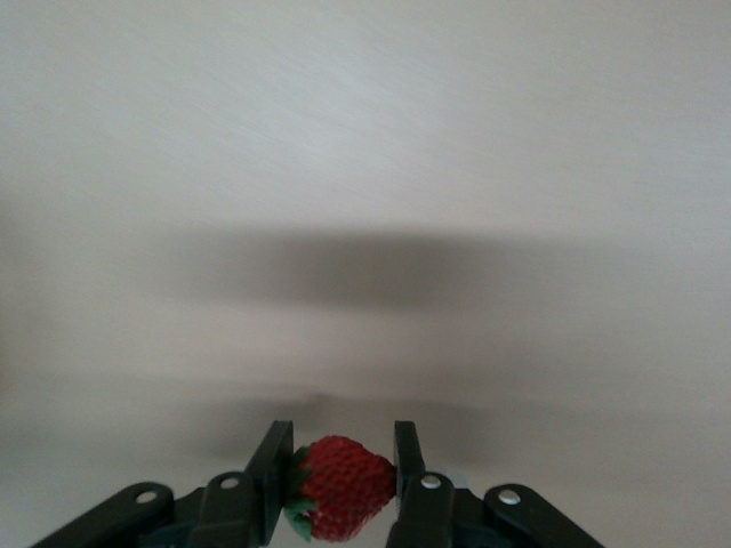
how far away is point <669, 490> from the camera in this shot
Maybe 203 mm.
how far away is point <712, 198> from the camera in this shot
Maybe 175 mm.
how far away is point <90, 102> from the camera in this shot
Maybe 165 mm.
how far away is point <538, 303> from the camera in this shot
Maybe 183 mm.
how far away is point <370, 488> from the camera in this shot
Maybe 140 mm.
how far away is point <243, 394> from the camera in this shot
Maybe 190 mm.
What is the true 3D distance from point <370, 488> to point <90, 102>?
Somewhere around 171 mm.
